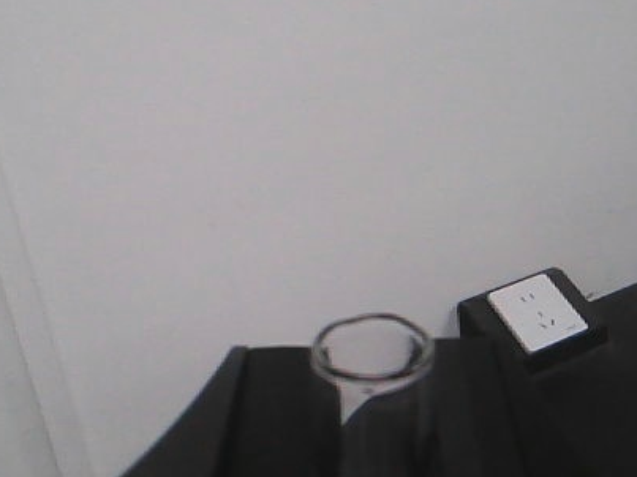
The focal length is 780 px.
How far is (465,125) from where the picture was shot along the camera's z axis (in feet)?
2.74

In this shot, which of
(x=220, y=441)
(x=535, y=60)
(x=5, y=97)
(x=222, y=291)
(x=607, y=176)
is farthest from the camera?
(x=607, y=176)

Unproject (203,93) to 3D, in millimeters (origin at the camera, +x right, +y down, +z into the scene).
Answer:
(-103, -130, 704)

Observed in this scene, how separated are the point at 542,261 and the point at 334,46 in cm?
38.6

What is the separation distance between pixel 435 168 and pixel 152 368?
354mm

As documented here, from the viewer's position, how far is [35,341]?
0.70 m

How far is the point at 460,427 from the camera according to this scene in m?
0.10

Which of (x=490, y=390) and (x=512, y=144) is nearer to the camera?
(x=490, y=390)

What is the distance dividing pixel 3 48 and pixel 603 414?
63.5cm

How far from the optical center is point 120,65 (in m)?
0.67

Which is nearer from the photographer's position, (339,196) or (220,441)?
(220,441)

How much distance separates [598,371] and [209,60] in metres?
0.52

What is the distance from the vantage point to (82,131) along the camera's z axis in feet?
2.20

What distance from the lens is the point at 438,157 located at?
83.1cm

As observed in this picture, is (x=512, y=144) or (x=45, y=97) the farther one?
(x=512, y=144)

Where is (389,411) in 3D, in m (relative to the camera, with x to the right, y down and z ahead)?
(0.010, 0.023, 0.106)

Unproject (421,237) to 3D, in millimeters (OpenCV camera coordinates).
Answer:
(113, -1, 849)

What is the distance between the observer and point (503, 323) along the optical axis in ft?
2.83

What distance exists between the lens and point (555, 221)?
0.93 meters

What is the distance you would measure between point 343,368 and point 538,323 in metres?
0.80

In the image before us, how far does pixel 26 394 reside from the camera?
0.71m

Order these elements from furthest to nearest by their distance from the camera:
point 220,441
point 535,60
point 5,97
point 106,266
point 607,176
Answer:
point 607,176, point 535,60, point 106,266, point 5,97, point 220,441

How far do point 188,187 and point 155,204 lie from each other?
0.110 ft
